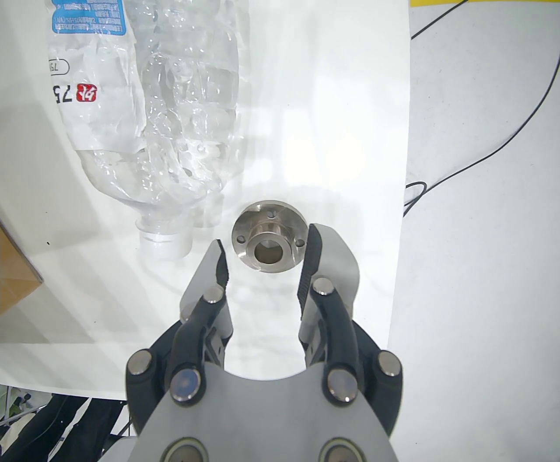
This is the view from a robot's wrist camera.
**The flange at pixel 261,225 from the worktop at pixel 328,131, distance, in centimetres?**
approx 7.0 cm

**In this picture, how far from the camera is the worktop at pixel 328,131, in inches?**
4.8 in, roughly.

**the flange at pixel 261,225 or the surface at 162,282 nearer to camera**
The flange at pixel 261,225 is in front.

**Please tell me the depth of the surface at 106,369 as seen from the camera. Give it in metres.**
I'd estimate 0.270 m.

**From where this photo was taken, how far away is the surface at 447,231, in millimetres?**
About 795 mm.

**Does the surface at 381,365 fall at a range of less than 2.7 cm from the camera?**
no

